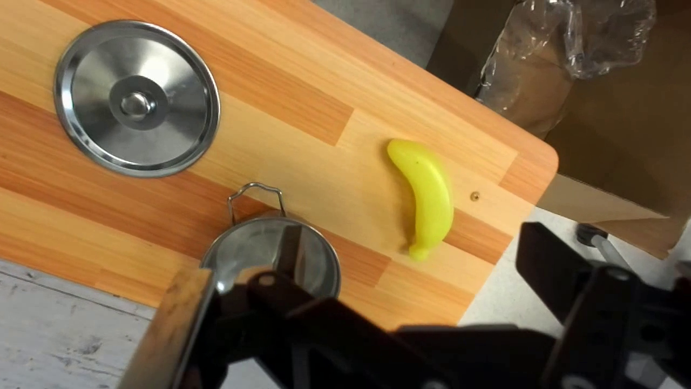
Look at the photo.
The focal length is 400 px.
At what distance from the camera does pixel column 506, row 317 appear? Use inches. Around 42.5 in
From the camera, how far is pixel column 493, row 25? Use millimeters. Around 591 mm
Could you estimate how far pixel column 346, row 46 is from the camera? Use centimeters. Around 27.1 cm
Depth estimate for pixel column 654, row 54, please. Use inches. Around 29.7 in
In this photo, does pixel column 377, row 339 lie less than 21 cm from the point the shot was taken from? Yes
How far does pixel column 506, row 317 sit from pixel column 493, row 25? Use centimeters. Around 79.4 cm
